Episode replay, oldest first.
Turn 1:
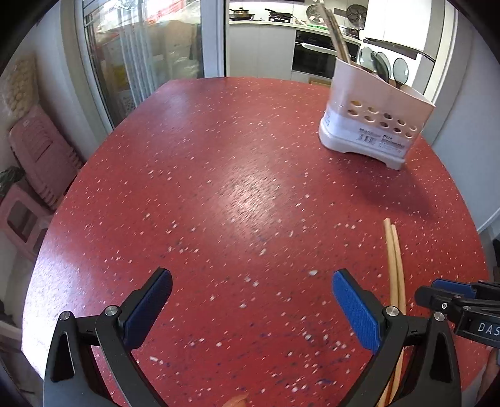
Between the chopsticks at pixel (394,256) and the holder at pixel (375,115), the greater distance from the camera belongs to the holder.
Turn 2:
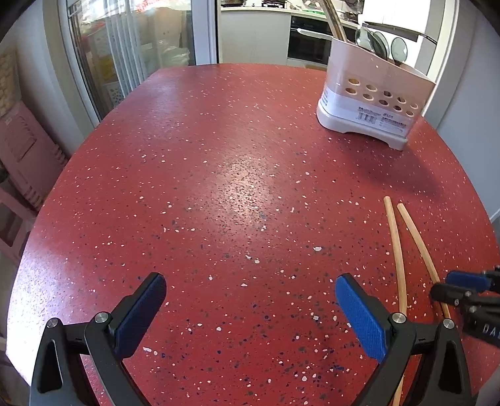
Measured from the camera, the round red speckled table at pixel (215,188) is 194 mm away.
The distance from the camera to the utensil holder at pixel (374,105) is 212 mm.
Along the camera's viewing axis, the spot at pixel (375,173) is 215 mm out.
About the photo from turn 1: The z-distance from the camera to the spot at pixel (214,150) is 245 mm.
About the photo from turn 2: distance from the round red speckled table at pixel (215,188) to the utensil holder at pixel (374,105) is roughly 230 mm
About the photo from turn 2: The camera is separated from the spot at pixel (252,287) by 139 mm.
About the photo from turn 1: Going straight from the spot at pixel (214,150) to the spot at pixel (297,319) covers 218 mm.
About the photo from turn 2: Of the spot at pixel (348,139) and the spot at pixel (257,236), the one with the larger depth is the spot at pixel (348,139).
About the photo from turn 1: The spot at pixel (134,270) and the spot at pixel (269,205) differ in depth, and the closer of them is the spot at pixel (134,270).
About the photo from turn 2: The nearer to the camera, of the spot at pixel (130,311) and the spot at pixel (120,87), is the spot at pixel (130,311).
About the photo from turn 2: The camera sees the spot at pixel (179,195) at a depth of 189 mm.
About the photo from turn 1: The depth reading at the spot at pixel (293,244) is 172 mm.
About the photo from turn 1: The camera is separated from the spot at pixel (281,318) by 135 mm.
